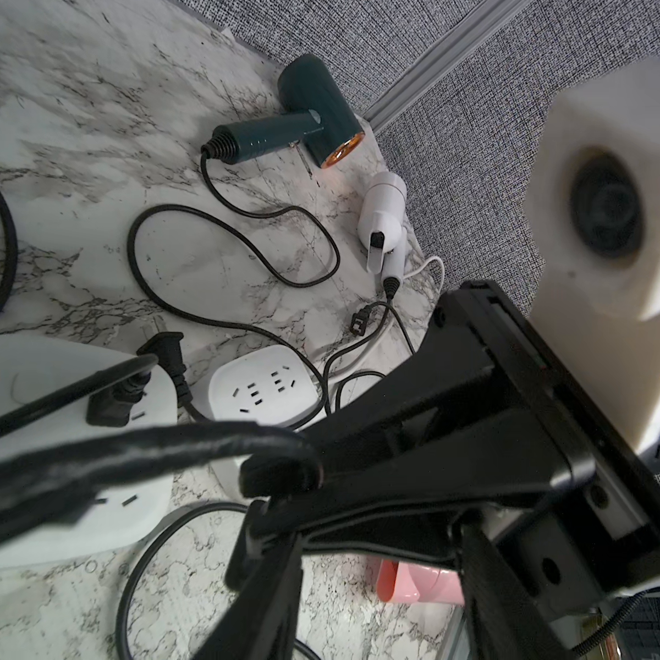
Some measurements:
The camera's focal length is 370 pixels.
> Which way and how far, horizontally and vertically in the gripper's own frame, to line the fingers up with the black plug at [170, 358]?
left 12.9 cm / down 3.0 cm
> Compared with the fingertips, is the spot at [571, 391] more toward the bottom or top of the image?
top
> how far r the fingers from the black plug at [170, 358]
19.3 cm
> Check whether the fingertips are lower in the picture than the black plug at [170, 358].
yes
